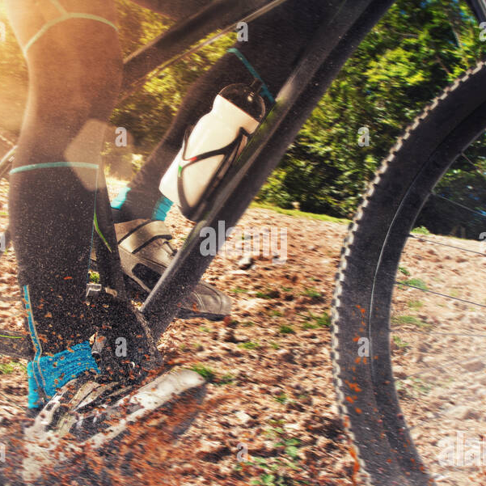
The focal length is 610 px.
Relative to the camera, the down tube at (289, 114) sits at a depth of 30.0 inches.
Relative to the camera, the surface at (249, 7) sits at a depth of 30.2 inches.
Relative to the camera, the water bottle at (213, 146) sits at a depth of 30.5 inches.
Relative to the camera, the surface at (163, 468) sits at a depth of 35.6 inches.
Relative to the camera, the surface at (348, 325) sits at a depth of 30.3 inches.
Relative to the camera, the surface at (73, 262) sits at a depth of 29.9 inches.
